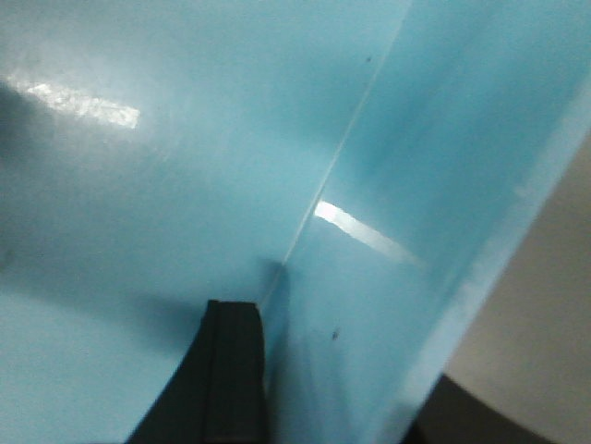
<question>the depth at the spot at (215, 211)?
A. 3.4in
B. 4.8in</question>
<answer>B</answer>
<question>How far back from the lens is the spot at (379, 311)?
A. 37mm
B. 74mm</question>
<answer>B</answer>
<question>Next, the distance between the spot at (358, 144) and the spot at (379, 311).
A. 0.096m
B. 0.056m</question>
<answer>B</answer>
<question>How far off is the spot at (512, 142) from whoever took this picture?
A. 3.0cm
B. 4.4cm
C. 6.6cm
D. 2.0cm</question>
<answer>C</answer>
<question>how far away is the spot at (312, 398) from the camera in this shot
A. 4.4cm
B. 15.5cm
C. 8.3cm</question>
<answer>C</answer>
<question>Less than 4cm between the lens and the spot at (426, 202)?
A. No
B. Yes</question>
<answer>A</answer>
